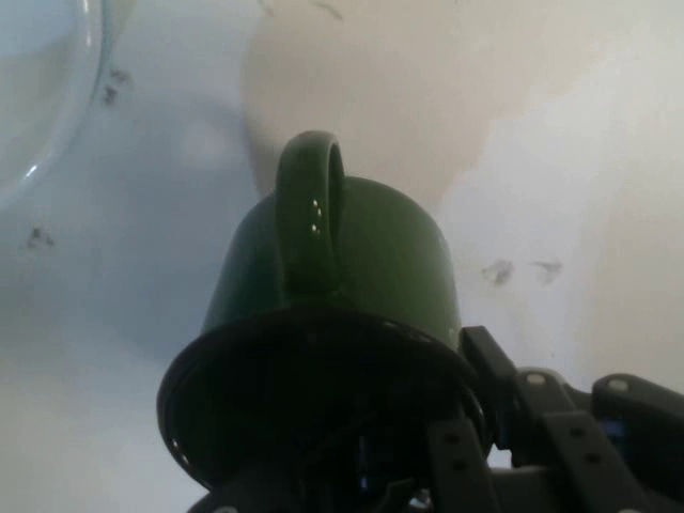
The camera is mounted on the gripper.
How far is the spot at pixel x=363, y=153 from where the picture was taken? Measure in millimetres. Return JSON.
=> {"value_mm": 250}
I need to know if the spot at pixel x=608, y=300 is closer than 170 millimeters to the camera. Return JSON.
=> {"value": false}
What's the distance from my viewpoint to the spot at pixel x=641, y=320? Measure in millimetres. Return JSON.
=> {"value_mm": 268}
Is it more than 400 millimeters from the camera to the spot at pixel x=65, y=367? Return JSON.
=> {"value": false}
